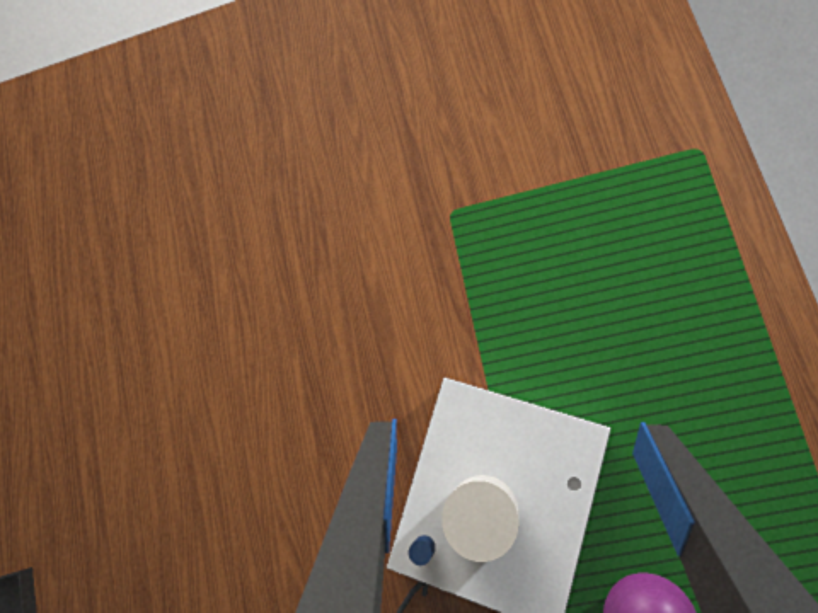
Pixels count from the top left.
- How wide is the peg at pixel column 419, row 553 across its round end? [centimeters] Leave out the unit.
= 1.5
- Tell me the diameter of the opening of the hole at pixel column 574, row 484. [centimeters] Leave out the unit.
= 1.0
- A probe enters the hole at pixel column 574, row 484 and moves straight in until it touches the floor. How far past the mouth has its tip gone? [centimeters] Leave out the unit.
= 0.5
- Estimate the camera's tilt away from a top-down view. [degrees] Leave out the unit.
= 17
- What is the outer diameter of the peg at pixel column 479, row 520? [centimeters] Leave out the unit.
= 4.7
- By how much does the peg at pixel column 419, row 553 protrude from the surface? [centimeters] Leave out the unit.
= 1.7
